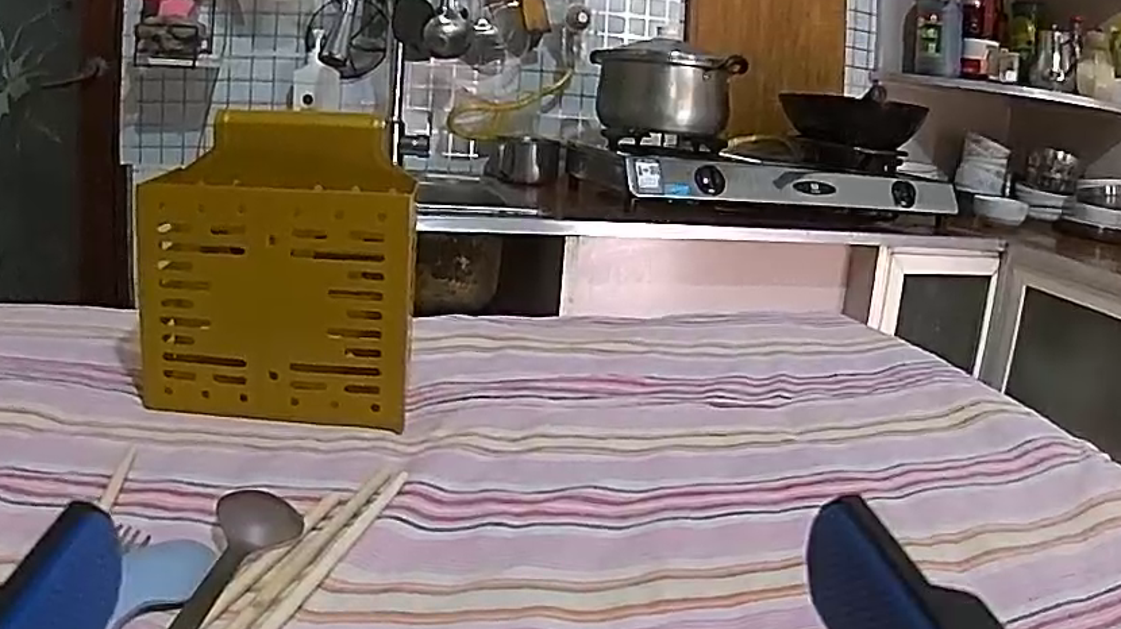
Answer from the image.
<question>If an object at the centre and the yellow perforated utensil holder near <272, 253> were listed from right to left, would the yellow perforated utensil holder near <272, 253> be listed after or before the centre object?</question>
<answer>after</answer>
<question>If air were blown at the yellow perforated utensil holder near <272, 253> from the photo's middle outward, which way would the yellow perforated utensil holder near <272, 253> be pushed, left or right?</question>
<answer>left</answer>
